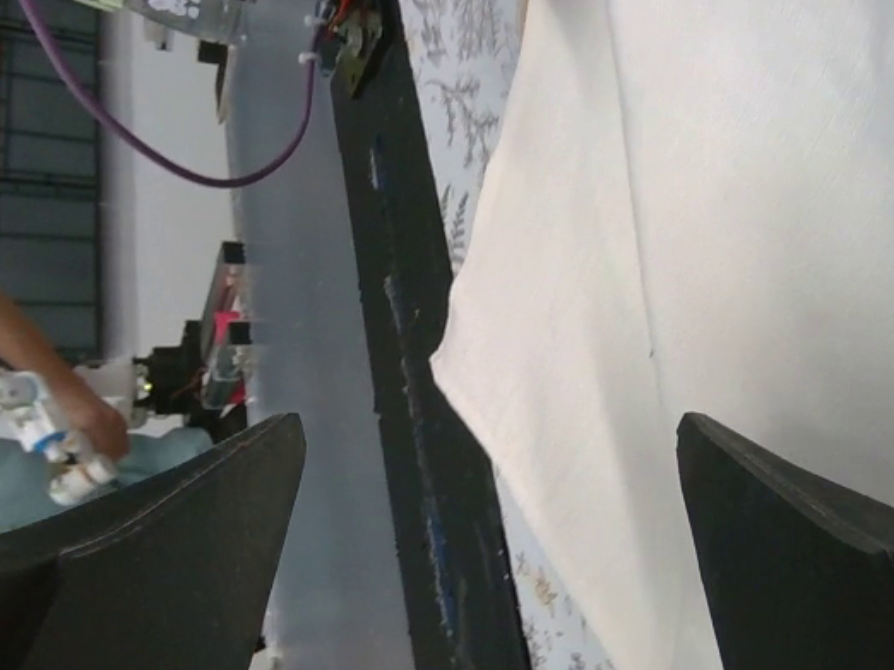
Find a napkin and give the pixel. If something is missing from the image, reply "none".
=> x=768, y=184
